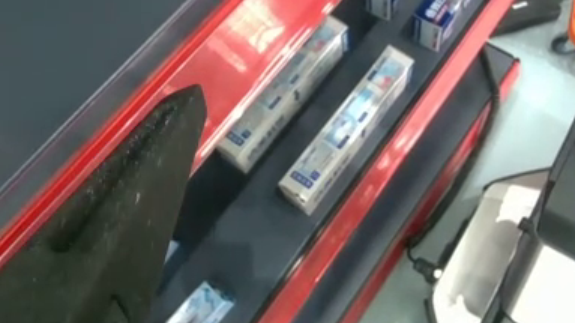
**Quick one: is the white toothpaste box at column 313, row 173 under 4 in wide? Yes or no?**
Yes

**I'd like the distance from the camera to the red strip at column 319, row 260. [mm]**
The depth is 603 mm.

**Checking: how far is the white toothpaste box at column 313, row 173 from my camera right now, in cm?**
57.2 cm.

